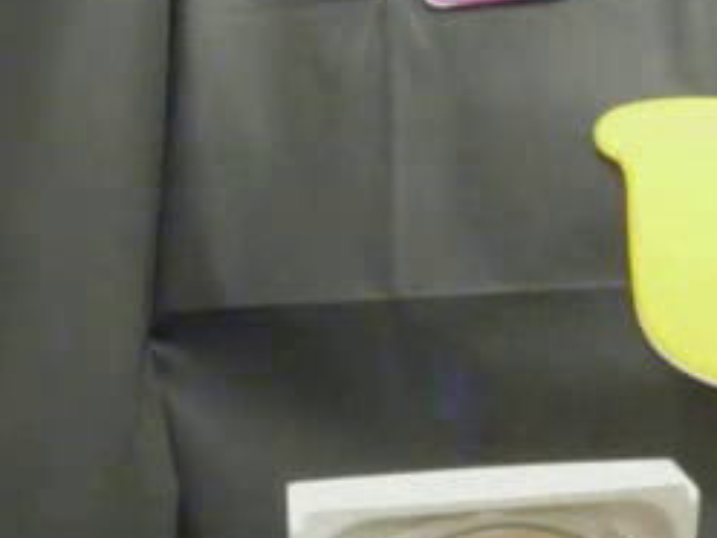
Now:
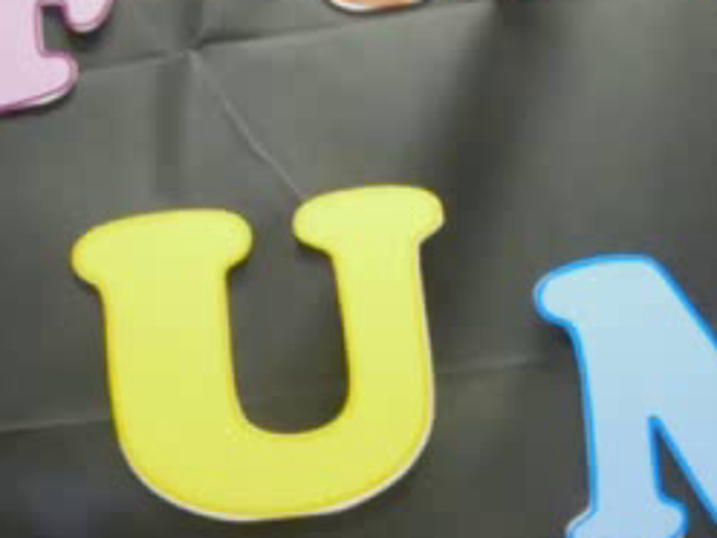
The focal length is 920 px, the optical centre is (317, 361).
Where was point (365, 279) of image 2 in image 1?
out of view
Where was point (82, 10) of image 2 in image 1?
out of view
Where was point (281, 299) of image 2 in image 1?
out of view
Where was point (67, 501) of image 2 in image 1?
[578, 363]
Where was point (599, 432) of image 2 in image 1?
out of view
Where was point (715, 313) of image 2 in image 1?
out of view
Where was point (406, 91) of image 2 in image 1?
out of view
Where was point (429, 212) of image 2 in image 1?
out of view
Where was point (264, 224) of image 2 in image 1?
out of view
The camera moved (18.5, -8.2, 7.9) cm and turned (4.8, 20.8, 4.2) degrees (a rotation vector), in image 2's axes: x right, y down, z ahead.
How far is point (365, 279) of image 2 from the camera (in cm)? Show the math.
In image 1: out of view, so can't triangulate
Estimated depth ~ 91.3 cm
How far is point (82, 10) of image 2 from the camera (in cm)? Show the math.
In image 1: out of view, so can't triangulate
Estimated depth ~ 100.5 cm
